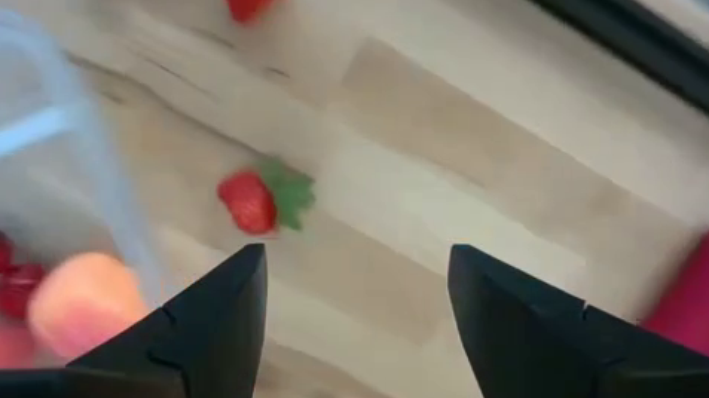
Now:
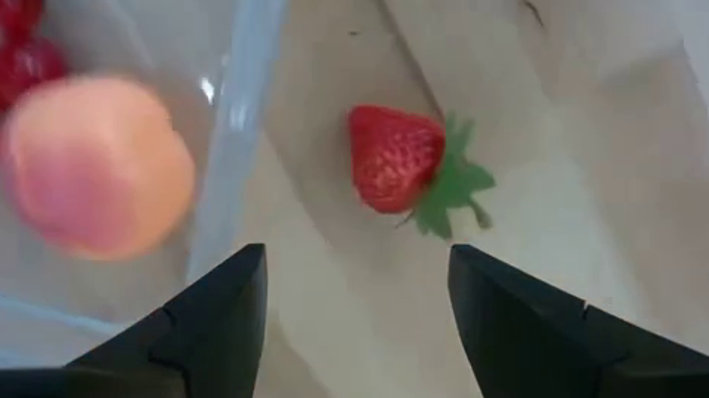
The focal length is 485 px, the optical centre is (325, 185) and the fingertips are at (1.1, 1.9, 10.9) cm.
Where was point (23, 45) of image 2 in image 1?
[11, 274]
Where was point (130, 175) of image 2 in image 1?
[110, 304]
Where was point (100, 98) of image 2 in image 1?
[72, 274]
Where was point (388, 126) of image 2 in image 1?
[233, 187]
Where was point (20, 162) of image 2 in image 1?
[48, 335]
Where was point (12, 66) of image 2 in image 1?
[12, 288]
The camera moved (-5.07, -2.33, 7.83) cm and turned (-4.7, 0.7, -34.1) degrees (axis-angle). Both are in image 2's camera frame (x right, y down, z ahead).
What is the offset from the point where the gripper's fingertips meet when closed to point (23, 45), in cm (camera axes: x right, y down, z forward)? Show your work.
In image 1: (11, 274)
Lens distortion: small
Without the rotation = (11, 274) rotated by (4.7, -0.7, 34.1) degrees = (17, 42)
Parallax in x = 17 − 23 = -6 px, too small to triangulate
Estimated depth ≈ 14.7 cm
Right of the camera ≈ -9.3 cm
Down from the camera ≈ -4.3 cm
Offset = (right, down, depth) − fingertips = (-9.3, -4.3, 14.7) − (1.1, 1.9, 10.9) = (-10.4, -6.2, 3.8) cm
Between the fingers? no
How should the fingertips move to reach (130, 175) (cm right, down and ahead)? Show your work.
In image 1: (110, 304)
Lens distortion: small
Without the rotation = (110, 304) rotated by (4.7, -0.7, 34.1) degrees = (86, 124)
Parallax in y = 124 − 175 = -51 px
Pixels from centre = 124 − 185 = -61 px
Depth = (focal length × move down − pixels from centre × move ahead) / parallax = (485 × (-2.33) − (-61) × 7.83) / (-51) = (-1130.05 − (-477.63)) / (-51) = -652.42 / (-51) = 12.8 cm
Right of the camera = (x − centre x) × depth / focal length = (130 − 325) × 12.8 / 485 = -5.1 cm
Down from the camera = (y − centre y) × depth / focal length = (175 − 185) × 12.8 / 485 = -0.3 cm
Offset = (right, down, depth) − fingertips = (-5.1, -0.3, 12.8) − (1.1, 1.9, 10.9) = (-6.2, -2.2, 1.9) cm
Between the fingers? no
